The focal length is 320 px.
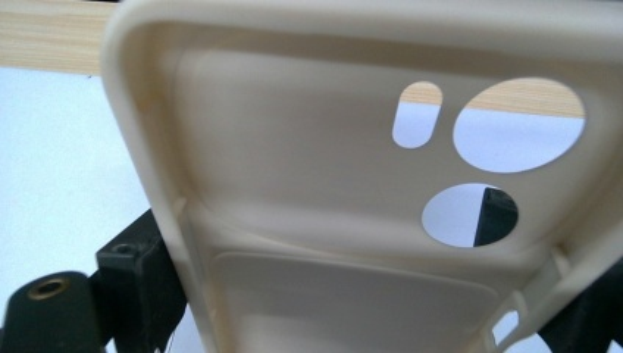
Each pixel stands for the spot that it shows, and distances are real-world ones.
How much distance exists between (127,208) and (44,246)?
5.2 cm

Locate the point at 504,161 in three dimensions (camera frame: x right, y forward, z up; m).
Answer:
(0.113, 0.186, 0.009)

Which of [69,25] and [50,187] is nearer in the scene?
[50,187]

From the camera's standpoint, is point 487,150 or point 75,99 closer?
point 487,150

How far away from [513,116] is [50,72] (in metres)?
0.328

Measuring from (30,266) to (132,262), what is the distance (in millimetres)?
183

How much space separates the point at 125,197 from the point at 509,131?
9.44 inches

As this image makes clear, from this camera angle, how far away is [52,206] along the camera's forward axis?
201mm

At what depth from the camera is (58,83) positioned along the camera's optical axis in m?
0.236

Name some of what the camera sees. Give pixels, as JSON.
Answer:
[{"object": "phone case", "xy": [316, 183]}]

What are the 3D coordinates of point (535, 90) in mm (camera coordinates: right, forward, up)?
(156, 221, 60)

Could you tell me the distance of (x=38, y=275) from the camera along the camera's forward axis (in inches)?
7.29

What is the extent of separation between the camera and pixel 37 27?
0.268 metres

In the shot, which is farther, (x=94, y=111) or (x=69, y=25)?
(x=69, y=25)

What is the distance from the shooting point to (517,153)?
187mm

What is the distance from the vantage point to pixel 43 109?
0.229m

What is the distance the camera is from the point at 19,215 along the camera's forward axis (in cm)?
20.0

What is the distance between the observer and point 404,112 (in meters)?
0.203
